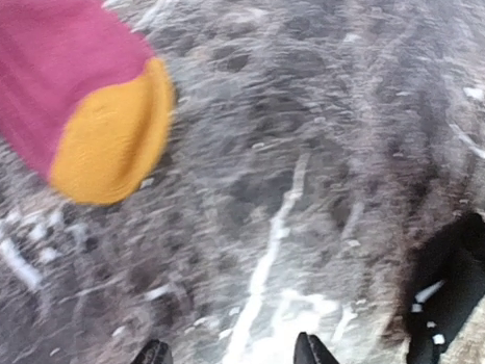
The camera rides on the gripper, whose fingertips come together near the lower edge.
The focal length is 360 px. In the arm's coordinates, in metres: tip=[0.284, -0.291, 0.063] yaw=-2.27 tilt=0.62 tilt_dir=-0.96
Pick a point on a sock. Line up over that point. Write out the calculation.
Sock: pixel (73, 87)
Going straight down, the gripper lands at: (212, 314)
Offset right in the image ≈ -0.058 m
Offset up in the image ≈ 0.092 m
Image right, in the arm's axes = (cos(yaw), sin(yaw)) = (cos(-2.27), sin(-2.27)) = (-0.644, -0.765)
Image up, in the arm's axes = (-sin(yaw), cos(yaw)) = (0.765, -0.644)
Move = offset right · image right + offset up · image up = -0.058 · (-0.644, -0.765) + 0.092 · (0.765, -0.644) = (0.108, -0.015) m
Target = tip + move = (0.284, -0.291) + (0.108, -0.015) = (0.392, -0.306) m
Distance to move = √(0.108² + (-0.015)²) = 0.109 m
Lined up before the move (within 0.02 m)? 0.109 ≥ 0.02, so no
